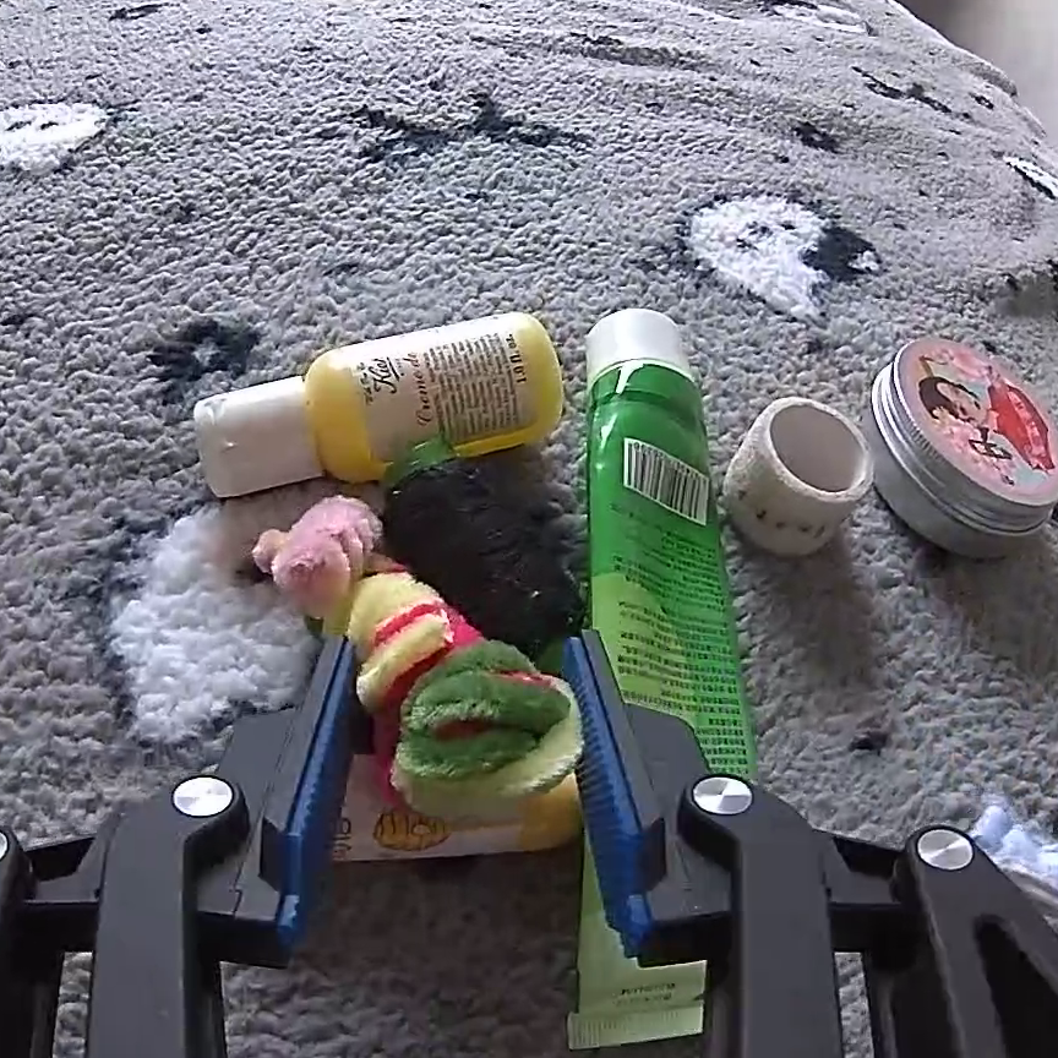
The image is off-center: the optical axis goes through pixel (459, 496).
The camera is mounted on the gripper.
> Determine the vector, in cm, from the camera's origin to the tape roll, with components along x forward, y right, z down.
(17.5, 8.2, 0.2)
> Compute the position of the yellow bottle relative to the camera in cm. Axis convention: x forward, y right, z down.
(15.9, -0.8, -1.4)
> camera frame is x forward, y right, z down. where is the black scrunchie, in cm?
(14.4, 0.3, 1.6)
